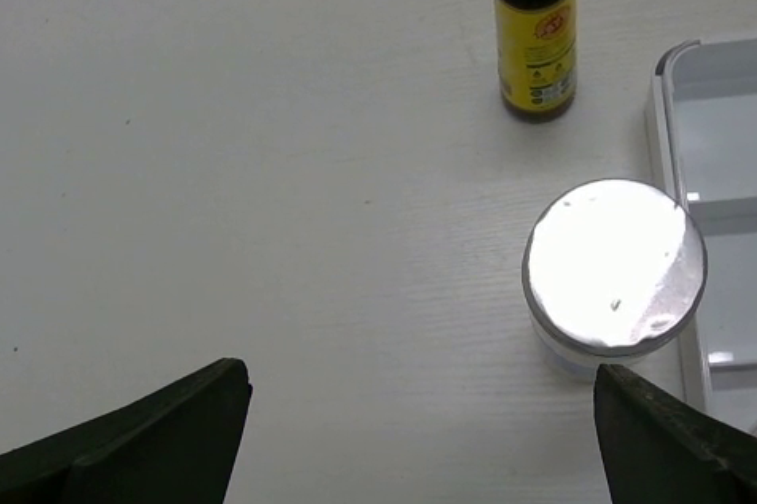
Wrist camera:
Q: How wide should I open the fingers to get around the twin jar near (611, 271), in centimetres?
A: 5.7 centimetres wide.
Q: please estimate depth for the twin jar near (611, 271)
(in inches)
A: Roughly 7.8 inches from the viewpoint.
